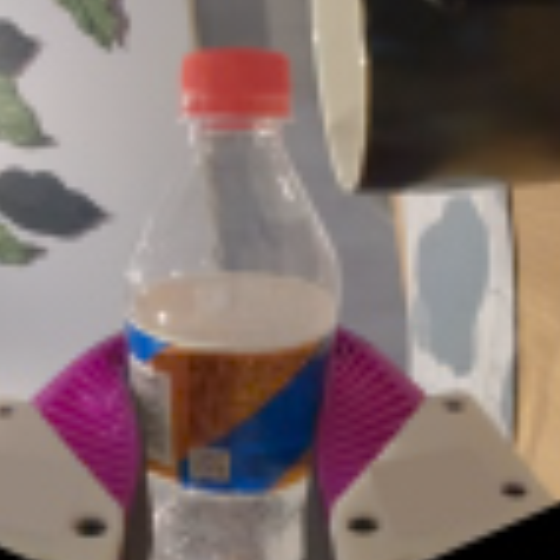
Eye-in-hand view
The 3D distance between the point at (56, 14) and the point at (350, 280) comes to 3 ft.
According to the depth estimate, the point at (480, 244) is 1 ft from the camera.
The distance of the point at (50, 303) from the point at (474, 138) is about 5 ft.
